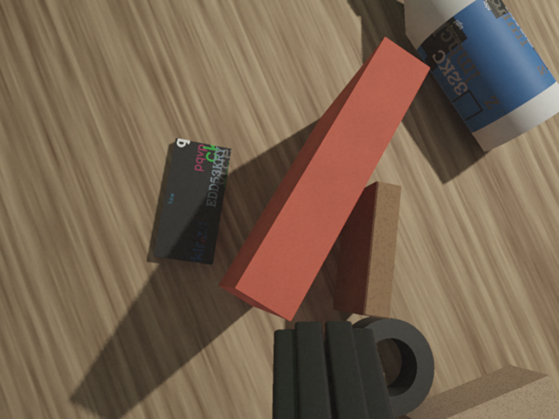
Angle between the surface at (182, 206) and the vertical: 90 deg
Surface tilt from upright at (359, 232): 0 deg
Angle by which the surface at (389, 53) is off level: 0 deg
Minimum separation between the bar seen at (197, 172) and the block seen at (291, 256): 9 millimeters
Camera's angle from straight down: 15 deg
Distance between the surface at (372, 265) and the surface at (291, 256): 72 millimeters
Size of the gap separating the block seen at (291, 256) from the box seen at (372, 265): 16 millimeters
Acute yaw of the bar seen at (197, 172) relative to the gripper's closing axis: 81 deg
